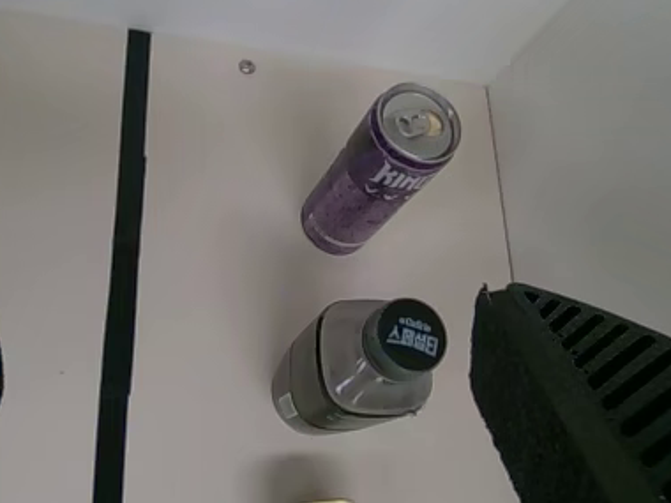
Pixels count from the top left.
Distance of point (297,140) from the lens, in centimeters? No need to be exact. 56 centimeters.
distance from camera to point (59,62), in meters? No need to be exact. 0.52 meters.
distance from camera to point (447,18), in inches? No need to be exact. 22 inches.
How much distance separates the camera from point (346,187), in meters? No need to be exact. 0.46 meters.
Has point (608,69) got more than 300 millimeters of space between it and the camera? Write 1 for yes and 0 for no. 1
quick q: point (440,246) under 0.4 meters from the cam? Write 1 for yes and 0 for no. 0
